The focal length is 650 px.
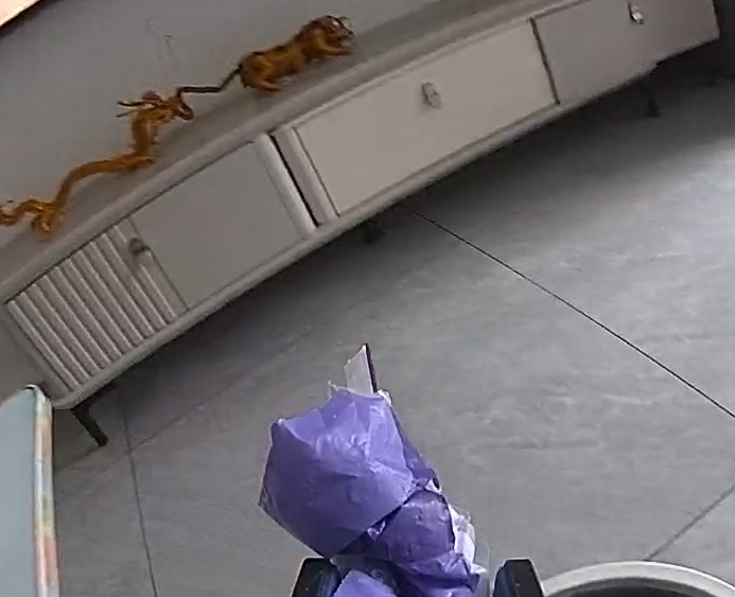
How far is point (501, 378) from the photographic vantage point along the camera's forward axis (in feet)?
3.142

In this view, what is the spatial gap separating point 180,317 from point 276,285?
11.34 inches

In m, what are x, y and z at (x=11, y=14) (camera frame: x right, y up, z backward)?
(-0.708, 0.598, -1.080)

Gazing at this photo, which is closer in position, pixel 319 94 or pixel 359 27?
pixel 319 94

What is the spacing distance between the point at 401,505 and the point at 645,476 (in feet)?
2.316

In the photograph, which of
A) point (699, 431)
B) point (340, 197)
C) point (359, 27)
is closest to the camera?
point (699, 431)

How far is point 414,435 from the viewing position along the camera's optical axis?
92.8 cm

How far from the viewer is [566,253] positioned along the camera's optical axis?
1.153 meters

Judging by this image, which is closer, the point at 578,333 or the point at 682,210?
the point at 578,333

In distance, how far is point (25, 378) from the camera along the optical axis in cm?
143.4

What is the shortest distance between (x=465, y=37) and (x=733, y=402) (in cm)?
87.6

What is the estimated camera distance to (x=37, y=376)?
143.9 centimetres

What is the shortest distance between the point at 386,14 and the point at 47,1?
770 millimetres

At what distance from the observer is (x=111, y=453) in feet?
3.998

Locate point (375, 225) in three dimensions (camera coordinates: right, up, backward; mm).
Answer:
(18, 172, -1525)

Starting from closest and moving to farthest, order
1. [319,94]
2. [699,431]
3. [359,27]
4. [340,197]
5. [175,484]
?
[699,431] → [175,484] → [319,94] → [340,197] → [359,27]

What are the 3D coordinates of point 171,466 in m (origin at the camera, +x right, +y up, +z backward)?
(-0.353, -0.287, -1.100)

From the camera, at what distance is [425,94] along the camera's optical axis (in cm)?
127.1

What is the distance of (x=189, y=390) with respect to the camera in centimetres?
128.2

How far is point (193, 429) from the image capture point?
3.816ft

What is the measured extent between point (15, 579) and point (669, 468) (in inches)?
27.56

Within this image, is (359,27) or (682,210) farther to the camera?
(359,27)

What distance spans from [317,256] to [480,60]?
0.573 m
